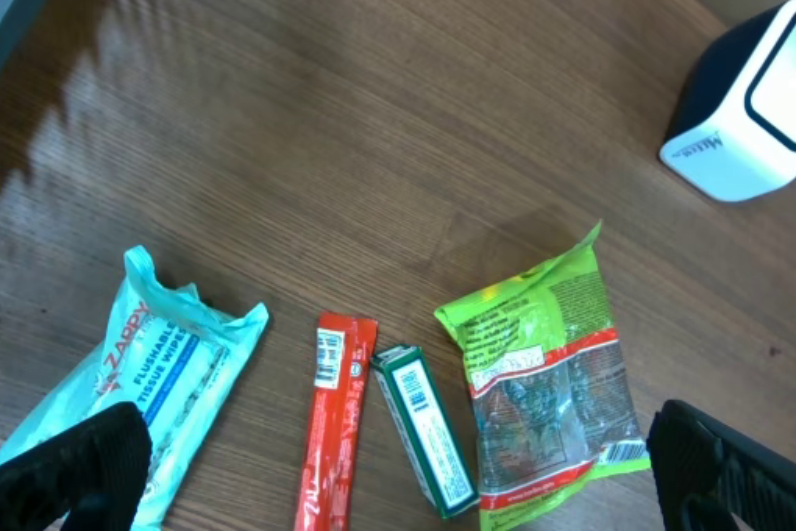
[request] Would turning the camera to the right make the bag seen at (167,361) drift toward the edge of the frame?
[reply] Yes
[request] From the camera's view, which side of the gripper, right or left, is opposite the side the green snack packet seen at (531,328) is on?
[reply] Left
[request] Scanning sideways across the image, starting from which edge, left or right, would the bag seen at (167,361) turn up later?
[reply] Right
